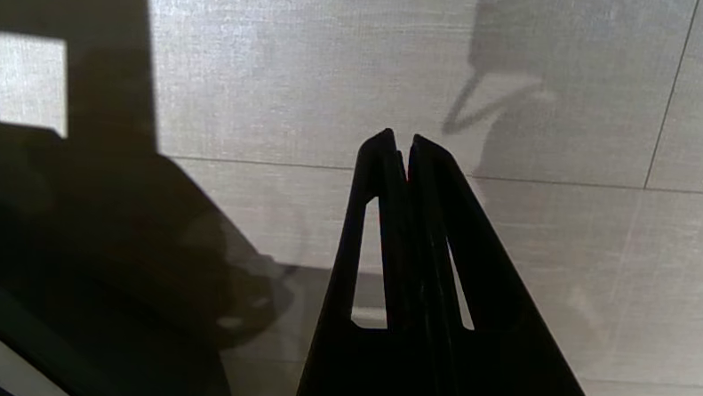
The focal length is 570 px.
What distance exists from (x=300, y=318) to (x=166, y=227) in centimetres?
14.0

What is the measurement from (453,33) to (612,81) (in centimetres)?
12.2

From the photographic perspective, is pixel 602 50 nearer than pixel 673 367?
Yes

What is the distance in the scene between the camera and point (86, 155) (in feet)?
1.496

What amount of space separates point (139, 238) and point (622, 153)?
39.6cm

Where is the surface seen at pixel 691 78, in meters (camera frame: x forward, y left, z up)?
(0.404, -0.247, 0.086)

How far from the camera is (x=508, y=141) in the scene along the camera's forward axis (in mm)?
432

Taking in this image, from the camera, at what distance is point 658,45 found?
1.298ft

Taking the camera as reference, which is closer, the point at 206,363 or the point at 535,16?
the point at 535,16

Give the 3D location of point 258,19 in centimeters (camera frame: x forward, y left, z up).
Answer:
(40.4, 6.7, 12.8)

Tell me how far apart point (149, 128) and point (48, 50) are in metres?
0.091

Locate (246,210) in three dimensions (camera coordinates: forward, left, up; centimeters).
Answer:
(46.9, 8.5, -1.0)

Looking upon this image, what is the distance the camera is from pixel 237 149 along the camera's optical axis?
44.7 centimetres

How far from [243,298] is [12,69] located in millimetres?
257

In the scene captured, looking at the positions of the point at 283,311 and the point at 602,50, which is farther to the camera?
the point at 283,311

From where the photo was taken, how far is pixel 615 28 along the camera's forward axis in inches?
15.45

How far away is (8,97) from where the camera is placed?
0.438 meters

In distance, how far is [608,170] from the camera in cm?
43.7

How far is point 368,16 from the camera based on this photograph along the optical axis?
39.8 centimetres

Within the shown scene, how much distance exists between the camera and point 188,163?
45.5cm

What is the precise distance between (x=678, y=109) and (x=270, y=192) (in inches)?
12.46
